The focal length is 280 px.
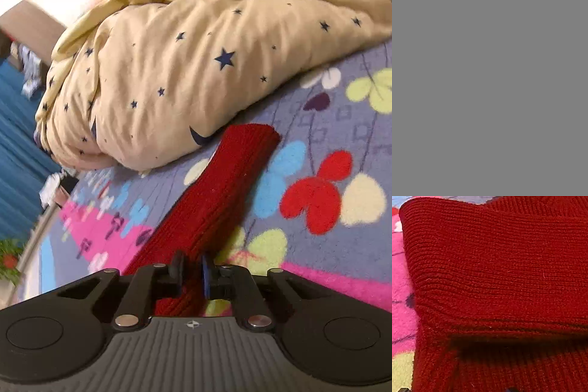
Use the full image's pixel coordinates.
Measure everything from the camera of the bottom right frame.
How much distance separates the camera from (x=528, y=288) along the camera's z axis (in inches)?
7.84

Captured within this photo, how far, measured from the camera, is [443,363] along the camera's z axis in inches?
6.27

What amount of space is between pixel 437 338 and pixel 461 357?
19 millimetres

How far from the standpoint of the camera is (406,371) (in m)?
0.176

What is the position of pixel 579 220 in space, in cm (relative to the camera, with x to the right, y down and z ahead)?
(9.0, -7.4, 25.9)

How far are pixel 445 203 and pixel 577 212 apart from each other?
146 mm

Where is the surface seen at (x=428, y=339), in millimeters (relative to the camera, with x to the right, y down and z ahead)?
(-38, 28, 169)

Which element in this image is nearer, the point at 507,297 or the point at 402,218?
the point at 507,297

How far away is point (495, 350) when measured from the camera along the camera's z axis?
0.569 ft

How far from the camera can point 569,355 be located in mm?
170

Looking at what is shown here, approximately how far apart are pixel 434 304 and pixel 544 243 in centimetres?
11.4

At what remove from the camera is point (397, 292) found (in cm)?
23.3

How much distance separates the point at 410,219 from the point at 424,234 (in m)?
0.032

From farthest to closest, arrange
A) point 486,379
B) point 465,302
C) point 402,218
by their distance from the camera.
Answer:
point 402,218 → point 465,302 → point 486,379

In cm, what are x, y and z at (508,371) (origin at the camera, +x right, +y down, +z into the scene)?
(1.2, 4.7, 16.3)

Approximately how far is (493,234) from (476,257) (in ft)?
0.112

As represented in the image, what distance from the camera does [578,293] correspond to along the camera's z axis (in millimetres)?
197

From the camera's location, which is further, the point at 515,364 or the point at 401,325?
the point at 401,325

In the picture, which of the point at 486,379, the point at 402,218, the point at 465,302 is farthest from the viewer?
the point at 402,218

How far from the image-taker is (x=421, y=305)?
186 mm

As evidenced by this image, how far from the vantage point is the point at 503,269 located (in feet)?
0.702

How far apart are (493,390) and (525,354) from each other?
33 mm

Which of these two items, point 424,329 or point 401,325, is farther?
point 401,325
